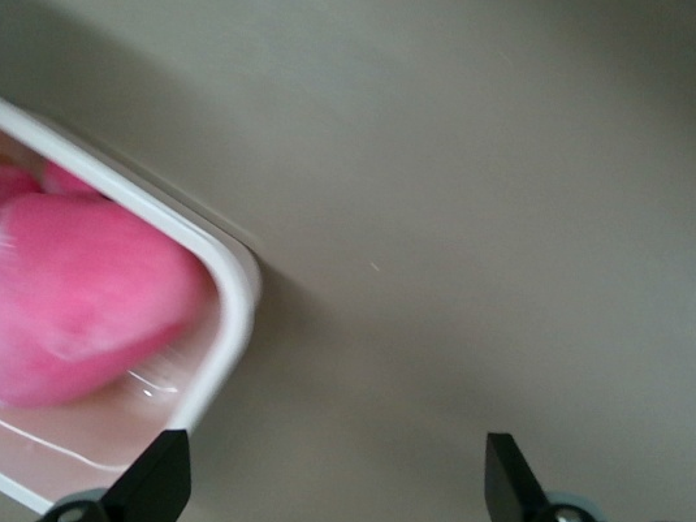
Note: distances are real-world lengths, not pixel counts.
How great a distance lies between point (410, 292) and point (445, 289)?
0.106 ft

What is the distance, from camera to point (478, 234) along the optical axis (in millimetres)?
452

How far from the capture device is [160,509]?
0.13 metres

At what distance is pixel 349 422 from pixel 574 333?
0.23m

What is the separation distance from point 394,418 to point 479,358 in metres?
0.10

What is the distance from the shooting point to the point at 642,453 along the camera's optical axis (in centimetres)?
46.0

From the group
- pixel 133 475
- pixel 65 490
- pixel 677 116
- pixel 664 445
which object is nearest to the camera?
pixel 133 475

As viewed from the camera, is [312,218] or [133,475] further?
[312,218]

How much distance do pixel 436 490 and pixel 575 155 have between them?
0.34 meters

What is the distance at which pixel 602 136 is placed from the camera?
432 millimetres

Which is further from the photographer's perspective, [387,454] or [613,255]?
[387,454]

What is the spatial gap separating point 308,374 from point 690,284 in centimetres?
36.2

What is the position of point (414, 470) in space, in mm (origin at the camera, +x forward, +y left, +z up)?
(483, -65, -203)

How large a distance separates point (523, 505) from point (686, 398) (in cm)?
44.4

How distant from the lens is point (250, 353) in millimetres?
484

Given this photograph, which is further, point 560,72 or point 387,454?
point 387,454

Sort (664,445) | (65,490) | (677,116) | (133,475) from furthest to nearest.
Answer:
(664,445) > (677,116) > (65,490) > (133,475)

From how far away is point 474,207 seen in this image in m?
0.45

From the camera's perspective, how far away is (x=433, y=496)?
484 mm

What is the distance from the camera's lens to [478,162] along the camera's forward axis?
44.5 centimetres

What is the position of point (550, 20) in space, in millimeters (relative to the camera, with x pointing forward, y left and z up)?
(425, -176, 209)

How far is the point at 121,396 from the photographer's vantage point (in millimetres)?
484

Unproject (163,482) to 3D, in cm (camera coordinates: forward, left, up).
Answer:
(13.4, 4.8, -5.8)
